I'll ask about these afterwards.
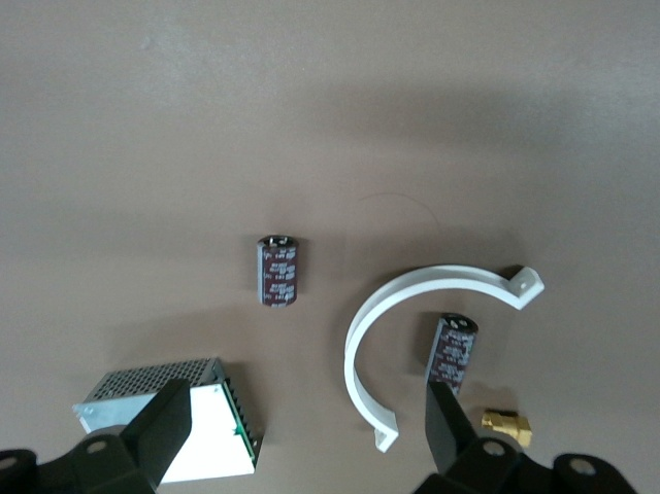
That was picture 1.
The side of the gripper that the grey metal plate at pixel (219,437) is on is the left.
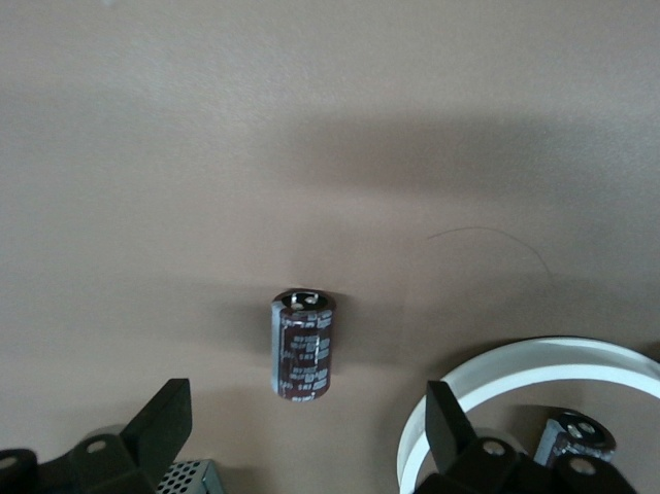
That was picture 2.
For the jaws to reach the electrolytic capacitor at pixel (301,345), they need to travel 0 centimetres left, 2 centimetres up and 2 centimetres forward.
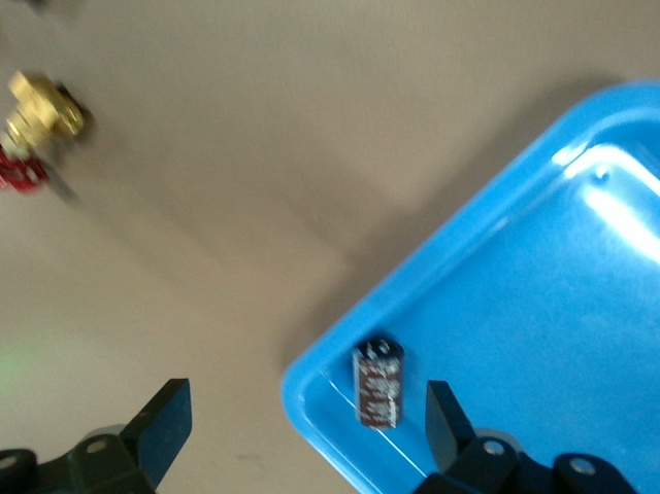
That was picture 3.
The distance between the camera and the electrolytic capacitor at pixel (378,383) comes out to 23 centimetres.
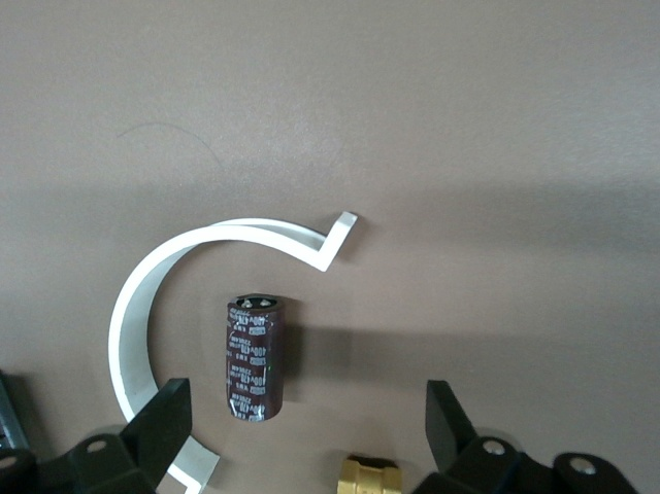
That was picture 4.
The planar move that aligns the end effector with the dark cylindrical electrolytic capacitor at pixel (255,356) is 3 centimetres left and 1 centimetre up.
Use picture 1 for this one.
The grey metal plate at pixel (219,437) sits 33 centimetres from the camera.
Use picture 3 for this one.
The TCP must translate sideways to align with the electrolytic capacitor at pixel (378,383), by 4 centimetres right.
